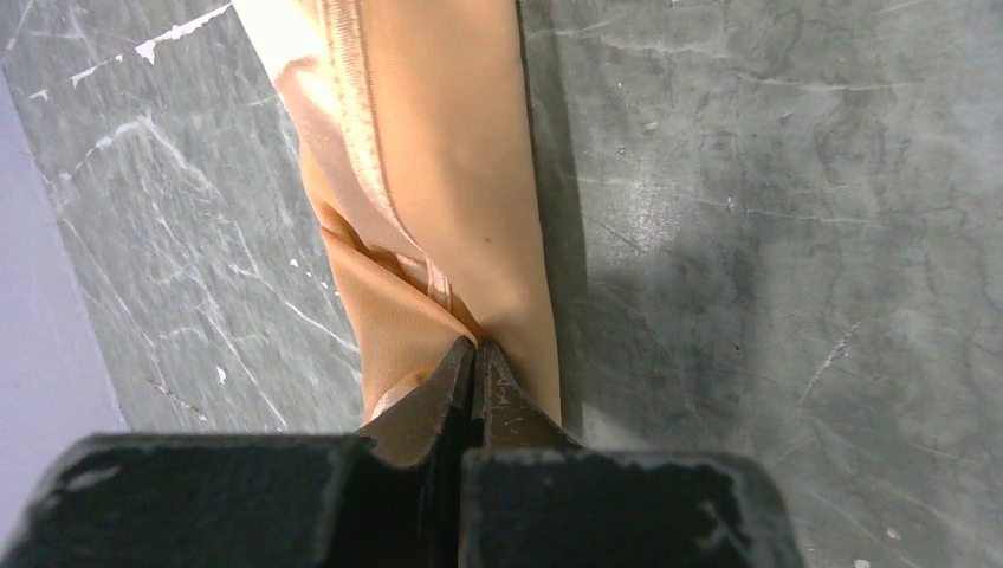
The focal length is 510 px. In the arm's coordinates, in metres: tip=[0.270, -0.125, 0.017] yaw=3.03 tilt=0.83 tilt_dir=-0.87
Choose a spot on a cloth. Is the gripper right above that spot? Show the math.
Cloth: pixel (395, 71)
Where the gripper would land: (498, 336)
Gap right in the image ≈ -0.004 m
Gap up in the image ≈ 0.073 m
Image right, in the arm's axes = (cos(yaw), sin(yaw)) = (cos(3.03), sin(3.03)) = (-0.994, 0.111)
Image up, in the arm's axes = (-sin(yaw), cos(yaw)) = (-0.111, -0.994)
Move = gap right × image right + gap up × image up = -0.004 × (-0.994, 0.111) + 0.073 × (-0.111, -0.994) = (-0.004, -0.073) m
New position = tip + move = (0.270, -0.125) + (-0.004, -0.073) = (0.266, -0.198) m
Distance to move = √((-0.004)² + (-0.073)²) = 0.073 m
Lined up (within 0.02 m)? 0.073 ≥ 0.02, so no
